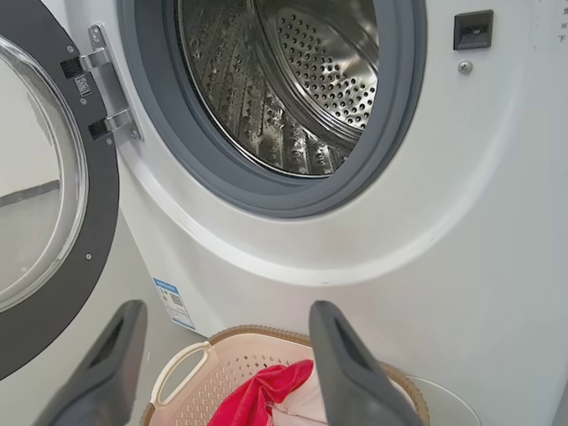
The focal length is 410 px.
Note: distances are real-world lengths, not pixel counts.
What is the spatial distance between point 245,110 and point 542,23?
554 millimetres

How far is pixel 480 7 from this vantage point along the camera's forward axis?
30.2 centimetres

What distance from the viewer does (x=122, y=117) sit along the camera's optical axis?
0.547 metres

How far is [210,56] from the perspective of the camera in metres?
0.736

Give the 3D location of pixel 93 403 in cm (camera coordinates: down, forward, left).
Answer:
(3.5, 6.8, 3.5)

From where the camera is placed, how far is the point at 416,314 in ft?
1.392

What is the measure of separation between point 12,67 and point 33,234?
19.3 centimetres

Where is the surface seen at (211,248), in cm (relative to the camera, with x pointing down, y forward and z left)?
(4.9, 57.4, 10.4)

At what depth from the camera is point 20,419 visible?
2.166 feet

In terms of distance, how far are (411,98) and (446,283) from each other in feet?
0.527

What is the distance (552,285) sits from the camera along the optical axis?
13.33 inches

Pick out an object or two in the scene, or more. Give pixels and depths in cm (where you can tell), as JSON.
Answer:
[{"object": "blue label sticker", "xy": [173, 303], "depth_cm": 73.8}, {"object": "basket", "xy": [181, 365]}]

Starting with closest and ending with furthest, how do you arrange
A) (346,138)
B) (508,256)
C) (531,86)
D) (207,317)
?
(531,86) < (508,256) < (207,317) < (346,138)

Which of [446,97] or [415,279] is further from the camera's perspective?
[415,279]

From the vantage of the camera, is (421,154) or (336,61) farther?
(336,61)

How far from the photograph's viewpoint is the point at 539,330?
14.27 inches

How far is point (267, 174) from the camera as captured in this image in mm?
564

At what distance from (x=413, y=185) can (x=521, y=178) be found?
8.7 cm
